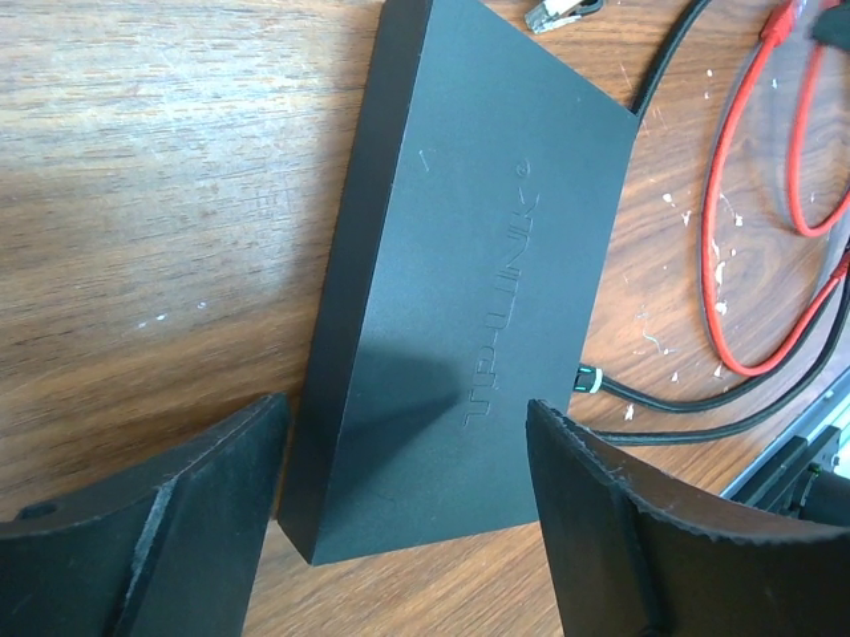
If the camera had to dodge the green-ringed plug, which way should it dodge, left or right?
left
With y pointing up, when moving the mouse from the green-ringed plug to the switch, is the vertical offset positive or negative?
positive
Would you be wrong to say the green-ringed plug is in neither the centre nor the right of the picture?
yes
